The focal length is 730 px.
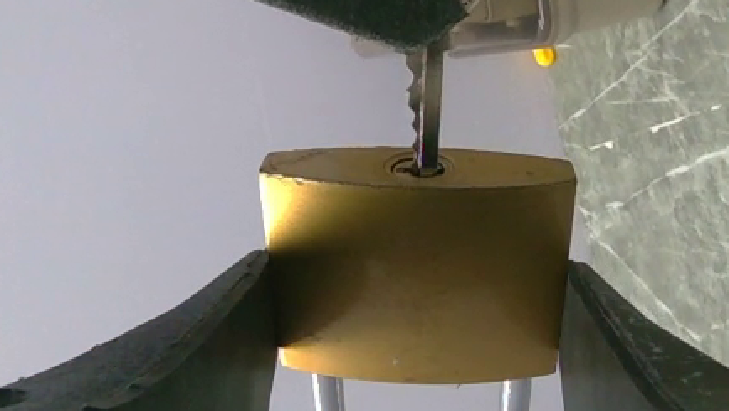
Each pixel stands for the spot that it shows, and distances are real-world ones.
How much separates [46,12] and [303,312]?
62.7 centimetres

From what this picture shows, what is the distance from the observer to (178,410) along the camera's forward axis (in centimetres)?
9.0

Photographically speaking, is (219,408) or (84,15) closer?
(219,408)

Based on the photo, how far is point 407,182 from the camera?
0.129 m

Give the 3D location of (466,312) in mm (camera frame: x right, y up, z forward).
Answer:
(19, -20, 133)

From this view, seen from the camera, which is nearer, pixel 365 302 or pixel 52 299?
pixel 365 302

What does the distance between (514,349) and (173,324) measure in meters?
0.064

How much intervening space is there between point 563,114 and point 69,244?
1.586 feet

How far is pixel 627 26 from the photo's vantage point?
0.595 metres

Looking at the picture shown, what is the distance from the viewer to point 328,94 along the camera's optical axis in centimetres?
71.4

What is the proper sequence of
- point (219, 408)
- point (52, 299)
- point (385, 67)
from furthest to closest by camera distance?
1. point (385, 67)
2. point (52, 299)
3. point (219, 408)

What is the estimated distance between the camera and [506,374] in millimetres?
138

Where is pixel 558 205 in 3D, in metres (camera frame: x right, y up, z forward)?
(0.036, 0.000, 0.131)

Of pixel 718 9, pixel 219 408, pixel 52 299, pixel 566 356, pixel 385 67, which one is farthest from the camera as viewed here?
pixel 385 67

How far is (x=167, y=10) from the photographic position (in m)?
0.692

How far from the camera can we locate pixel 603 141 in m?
0.674

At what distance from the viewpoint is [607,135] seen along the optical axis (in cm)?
66.3

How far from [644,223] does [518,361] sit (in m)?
0.547

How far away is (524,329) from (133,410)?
3.12 inches

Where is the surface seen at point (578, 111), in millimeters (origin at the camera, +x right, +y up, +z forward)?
(216, 94, 705)

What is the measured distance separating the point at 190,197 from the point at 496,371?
0.579 metres

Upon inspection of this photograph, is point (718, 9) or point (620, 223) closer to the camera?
point (718, 9)

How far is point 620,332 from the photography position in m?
0.098
